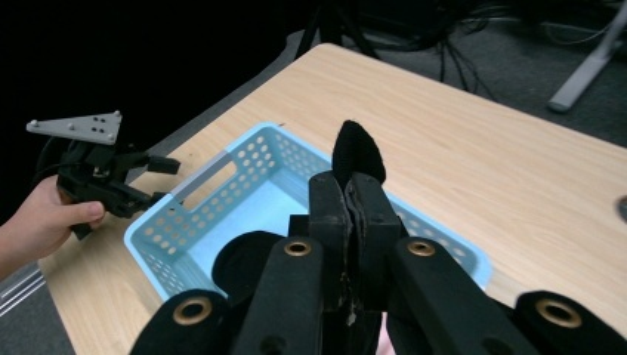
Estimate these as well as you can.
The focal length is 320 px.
(1) Nearer to camera: the surface at 145,237, or the surface at 536,113?
Solution: The surface at 145,237
(2) Camera distance of the surface at 295,159?
Solution: 0.402 m
(3) What's the distance from my viewpoint to the surface at 70,298?
Solution: 0.393 m
(4) The surface at 82,178 — depth?
Solution: 0.347 m
(5) Camera-wise, the surface at 447,271 or the surface at 567,95, which is closer?
Solution: The surface at 447,271
(6) Find the real distance, not the image one, between the surface at 567,95 and the surface at 295,159.
Solution: 1.290 m
(7) Measure the straight-line distance from the surface at 447,271 to the surface at 145,237.
Solution: 0.353 m
